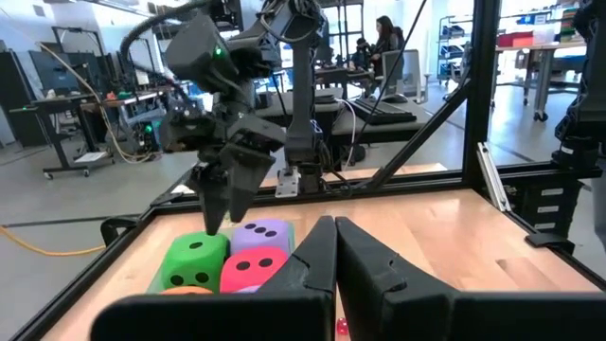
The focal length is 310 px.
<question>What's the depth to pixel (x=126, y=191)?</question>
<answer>Around 128 in.</answer>
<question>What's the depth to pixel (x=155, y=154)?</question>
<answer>Around 176 in.</answer>
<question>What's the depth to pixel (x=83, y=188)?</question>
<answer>Around 138 in.</answer>
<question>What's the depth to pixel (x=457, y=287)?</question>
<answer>Around 16 in.</answer>
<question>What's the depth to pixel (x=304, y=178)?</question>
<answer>Around 28 in.</answer>
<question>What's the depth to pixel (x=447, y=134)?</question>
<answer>Around 149 in.</answer>
